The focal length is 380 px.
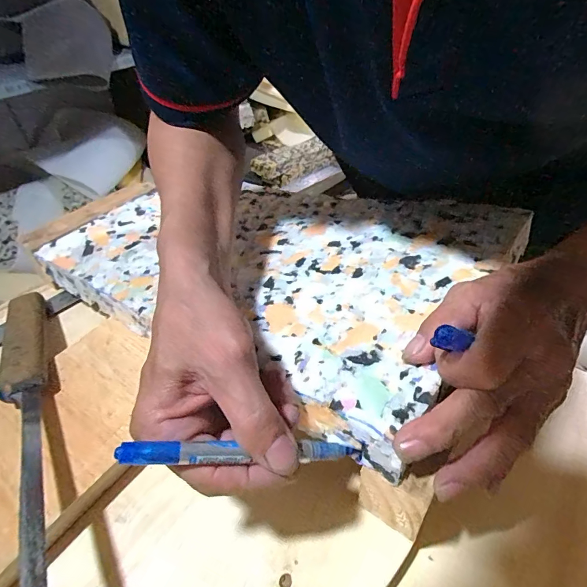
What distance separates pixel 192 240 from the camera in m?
0.247

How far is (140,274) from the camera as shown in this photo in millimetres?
363

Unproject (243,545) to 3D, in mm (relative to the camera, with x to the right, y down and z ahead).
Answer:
(-32, 160, 241)

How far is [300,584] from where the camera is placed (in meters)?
0.226

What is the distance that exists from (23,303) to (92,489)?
225 mm

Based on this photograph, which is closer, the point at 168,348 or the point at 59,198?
the point at 168,348

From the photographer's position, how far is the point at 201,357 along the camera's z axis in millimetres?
186

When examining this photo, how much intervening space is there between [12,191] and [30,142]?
0.225m

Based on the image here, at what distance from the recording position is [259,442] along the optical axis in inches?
7.06

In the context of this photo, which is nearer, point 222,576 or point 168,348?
point 168,348

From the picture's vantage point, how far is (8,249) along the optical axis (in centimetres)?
145.0

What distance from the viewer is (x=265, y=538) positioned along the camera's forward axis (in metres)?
0.244

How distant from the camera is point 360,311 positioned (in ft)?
0.894

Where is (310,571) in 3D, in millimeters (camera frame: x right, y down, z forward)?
(10, 168, 230)

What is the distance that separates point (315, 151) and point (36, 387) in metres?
1.687

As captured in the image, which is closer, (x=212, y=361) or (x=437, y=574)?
(x=212, y=361)

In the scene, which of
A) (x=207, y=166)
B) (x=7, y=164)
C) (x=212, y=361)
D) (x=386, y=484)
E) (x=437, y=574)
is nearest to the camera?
(x=212, y=361)

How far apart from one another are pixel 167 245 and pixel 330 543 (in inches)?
8.39

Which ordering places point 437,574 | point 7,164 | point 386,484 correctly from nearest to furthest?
point 386,484
point 437,574
point 7,164

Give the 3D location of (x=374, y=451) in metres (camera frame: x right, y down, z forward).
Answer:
(0.044, 0.086, 0.208)

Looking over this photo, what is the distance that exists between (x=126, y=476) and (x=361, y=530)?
0.170m

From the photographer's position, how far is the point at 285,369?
0.801 ft

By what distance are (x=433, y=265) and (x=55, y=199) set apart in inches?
66.01
